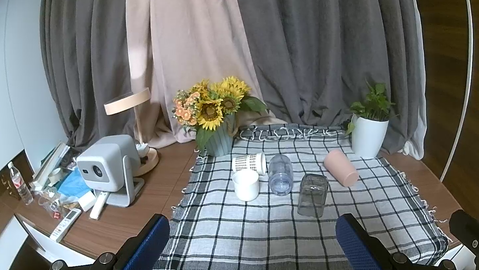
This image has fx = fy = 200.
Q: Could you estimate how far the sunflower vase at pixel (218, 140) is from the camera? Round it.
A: 70 cm
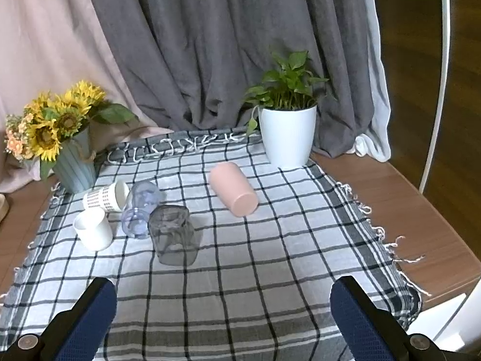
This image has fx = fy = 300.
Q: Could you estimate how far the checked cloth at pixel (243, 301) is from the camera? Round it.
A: 42 cm
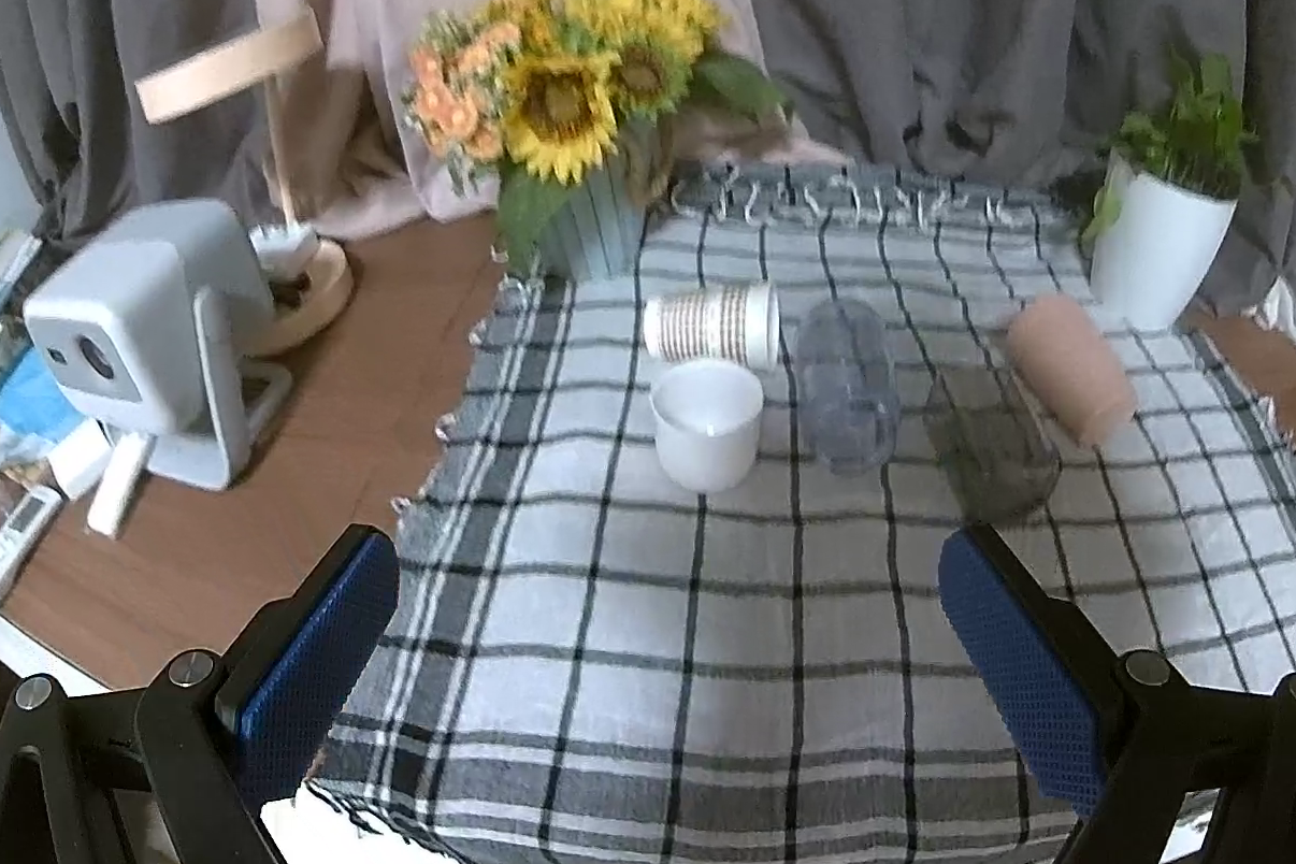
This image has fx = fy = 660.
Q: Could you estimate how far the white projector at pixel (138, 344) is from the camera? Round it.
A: 32 cm
